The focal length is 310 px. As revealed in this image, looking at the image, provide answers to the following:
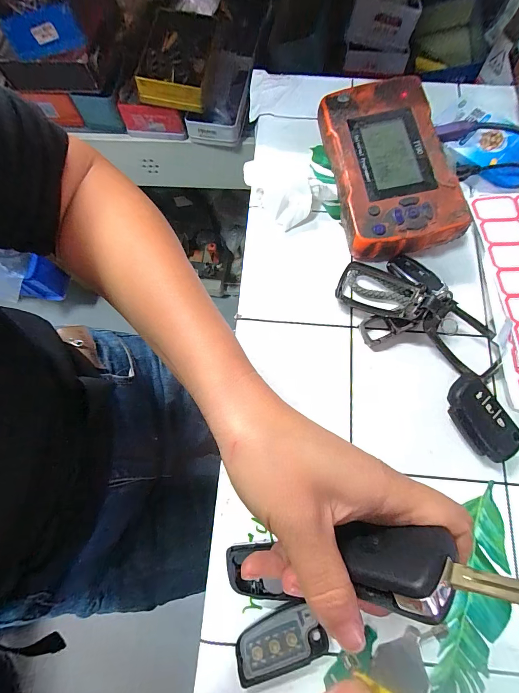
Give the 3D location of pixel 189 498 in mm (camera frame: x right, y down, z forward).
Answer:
(-81, 175, 356)

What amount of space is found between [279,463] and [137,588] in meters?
0.340

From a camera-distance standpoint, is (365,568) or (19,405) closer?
(365,568)

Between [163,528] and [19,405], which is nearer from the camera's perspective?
[19,405]

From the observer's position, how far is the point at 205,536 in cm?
35.6

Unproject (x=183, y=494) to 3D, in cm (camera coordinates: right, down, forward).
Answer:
(-8.7, 16.9, 35.4)

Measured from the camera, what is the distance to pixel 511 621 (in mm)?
220

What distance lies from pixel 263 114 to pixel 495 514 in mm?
441

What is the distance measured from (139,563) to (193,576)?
63 millimetres

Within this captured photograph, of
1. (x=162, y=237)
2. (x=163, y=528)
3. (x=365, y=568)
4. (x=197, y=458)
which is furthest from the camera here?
(x=197, y=458)

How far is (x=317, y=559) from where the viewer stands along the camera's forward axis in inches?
4.63

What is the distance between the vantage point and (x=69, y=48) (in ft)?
1.369

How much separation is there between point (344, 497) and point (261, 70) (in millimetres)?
434

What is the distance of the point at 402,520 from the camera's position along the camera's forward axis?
0.125 meters

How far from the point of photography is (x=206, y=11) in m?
0.483

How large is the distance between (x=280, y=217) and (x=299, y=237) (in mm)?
26

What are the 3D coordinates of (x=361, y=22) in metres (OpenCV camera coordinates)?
(0.155, -0.494, 0.472)

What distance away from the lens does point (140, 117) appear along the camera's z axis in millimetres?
485

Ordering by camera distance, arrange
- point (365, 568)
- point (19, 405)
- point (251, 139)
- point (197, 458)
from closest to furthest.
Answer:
point (365, 568), point (19, 405), point (197, 458), point (251, 139)

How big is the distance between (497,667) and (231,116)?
690 millimetres

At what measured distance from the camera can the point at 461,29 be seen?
0.552m

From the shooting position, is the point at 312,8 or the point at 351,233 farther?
the point at 312,8

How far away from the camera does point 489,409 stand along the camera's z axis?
9.46 inches
